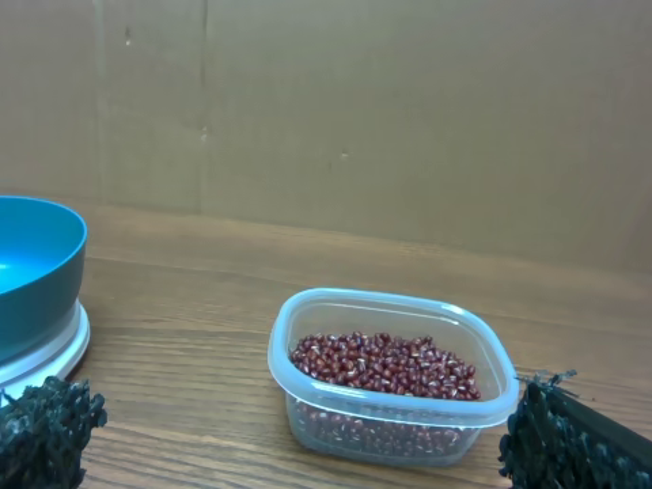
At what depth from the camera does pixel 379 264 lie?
0.56 m

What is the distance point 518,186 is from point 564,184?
0.06 metres

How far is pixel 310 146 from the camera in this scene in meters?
0.59

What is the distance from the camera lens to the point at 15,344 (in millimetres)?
272

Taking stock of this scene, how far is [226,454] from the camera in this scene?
11.25 inches

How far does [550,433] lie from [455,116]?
1.738 feet

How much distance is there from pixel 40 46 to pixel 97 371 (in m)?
0.45

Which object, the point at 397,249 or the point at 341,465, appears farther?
the point at 397,249

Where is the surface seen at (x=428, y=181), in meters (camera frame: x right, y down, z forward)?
(0.137, -0.085, 0.599)

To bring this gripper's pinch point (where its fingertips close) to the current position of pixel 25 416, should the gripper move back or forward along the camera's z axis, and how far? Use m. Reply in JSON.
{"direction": "back", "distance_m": 0.024}

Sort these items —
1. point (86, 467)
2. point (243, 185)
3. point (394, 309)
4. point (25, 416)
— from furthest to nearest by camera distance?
point (243, 185) → point (394, 309) → point (86, 467) → point (25, 416)

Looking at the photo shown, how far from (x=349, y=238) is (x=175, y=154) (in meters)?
0.27

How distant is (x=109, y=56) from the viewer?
1.797 feet

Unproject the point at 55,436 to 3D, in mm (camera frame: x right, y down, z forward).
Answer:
(-51, 36, 79)

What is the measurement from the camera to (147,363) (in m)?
0.35

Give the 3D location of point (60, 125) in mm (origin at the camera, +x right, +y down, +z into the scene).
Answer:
(-366, -164, 587)

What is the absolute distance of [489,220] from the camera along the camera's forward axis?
619 mm

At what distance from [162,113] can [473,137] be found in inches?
16.08

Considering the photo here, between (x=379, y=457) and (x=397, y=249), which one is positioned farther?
(x=397, y=249)

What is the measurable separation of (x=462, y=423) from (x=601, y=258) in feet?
1.65

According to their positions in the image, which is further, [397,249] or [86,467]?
[397,249]

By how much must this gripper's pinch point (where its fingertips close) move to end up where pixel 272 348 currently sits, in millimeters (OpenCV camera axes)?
(-30, 31, 184)

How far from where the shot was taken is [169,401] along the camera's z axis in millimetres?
318

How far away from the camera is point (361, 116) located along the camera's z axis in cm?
56.6

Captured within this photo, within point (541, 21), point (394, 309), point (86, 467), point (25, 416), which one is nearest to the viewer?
point (25, 416)

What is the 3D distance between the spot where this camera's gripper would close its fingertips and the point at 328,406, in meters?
0.17

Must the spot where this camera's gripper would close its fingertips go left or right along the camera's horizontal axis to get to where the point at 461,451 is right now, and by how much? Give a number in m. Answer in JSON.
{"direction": "right", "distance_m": 0.090}
